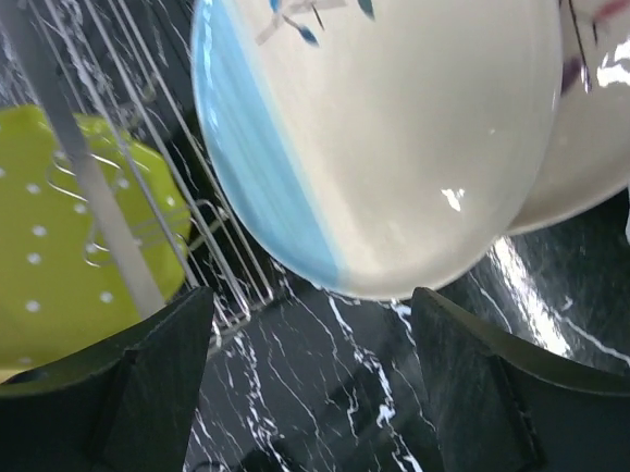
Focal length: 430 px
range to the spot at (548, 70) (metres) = 0.150
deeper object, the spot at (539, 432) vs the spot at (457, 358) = spot at (457, 358)
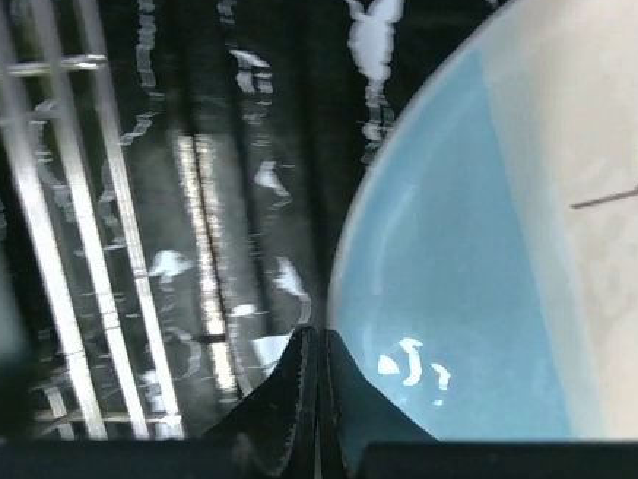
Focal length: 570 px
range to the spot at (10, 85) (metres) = 0.185
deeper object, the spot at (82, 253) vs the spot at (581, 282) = spot at (82, 253)
